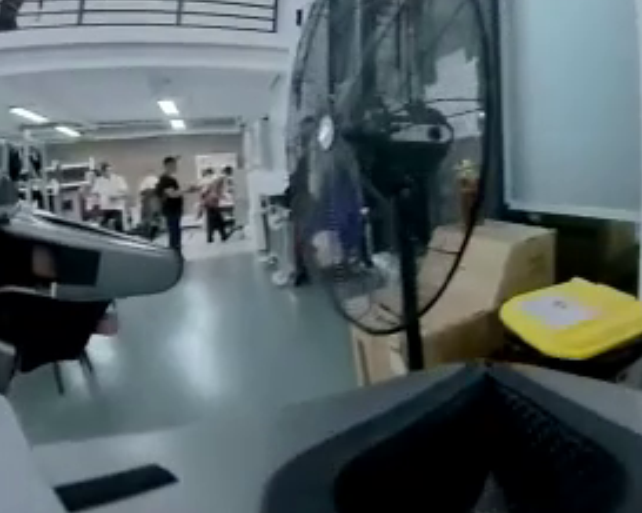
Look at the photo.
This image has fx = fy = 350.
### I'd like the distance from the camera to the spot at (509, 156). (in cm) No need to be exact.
roughly 161 centimetres

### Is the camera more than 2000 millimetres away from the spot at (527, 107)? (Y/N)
N

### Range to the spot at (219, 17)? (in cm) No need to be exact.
roughly 456 centimetres

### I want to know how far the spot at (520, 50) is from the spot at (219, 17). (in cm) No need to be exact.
roughly 456 centimetres

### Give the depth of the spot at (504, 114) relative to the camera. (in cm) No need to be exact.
roughly 158 centimetres

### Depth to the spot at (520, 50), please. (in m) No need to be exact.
roughly 1.37 metres

